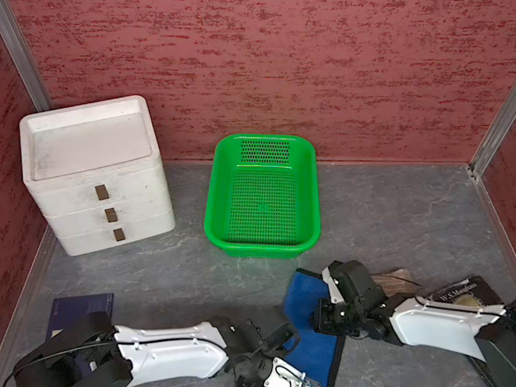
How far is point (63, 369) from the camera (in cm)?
47.8
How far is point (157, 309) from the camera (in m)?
0.951
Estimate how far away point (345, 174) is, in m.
1.216
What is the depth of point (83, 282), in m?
0.996
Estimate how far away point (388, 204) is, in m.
1.151
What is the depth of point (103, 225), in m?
0.978
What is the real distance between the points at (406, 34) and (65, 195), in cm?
82.1
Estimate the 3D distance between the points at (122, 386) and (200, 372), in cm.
16.0
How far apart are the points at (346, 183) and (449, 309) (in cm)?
65.0
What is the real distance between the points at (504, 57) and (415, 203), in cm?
40.7
